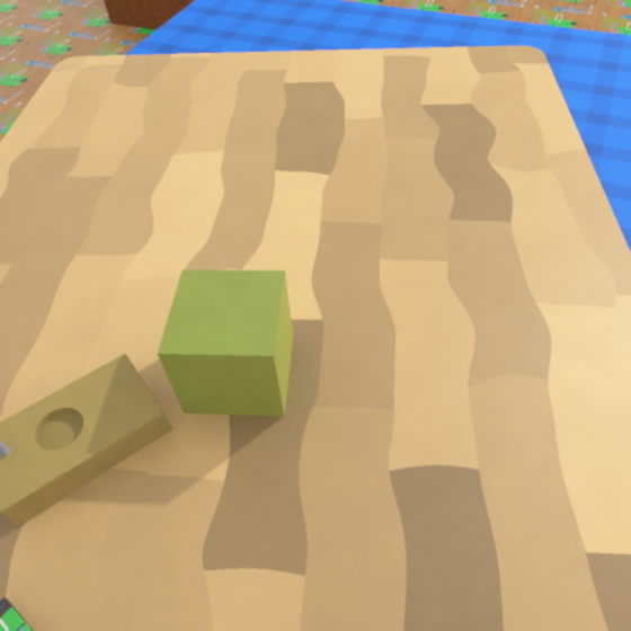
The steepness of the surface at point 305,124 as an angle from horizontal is 0 deg.
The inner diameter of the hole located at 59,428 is 0.02 meters.
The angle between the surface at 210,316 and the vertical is 90 deg.
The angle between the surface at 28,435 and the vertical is 89 deg.
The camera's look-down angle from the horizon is 50 deg.
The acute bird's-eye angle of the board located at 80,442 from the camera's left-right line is 37 deg.
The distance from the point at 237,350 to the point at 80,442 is 0.08 meters.
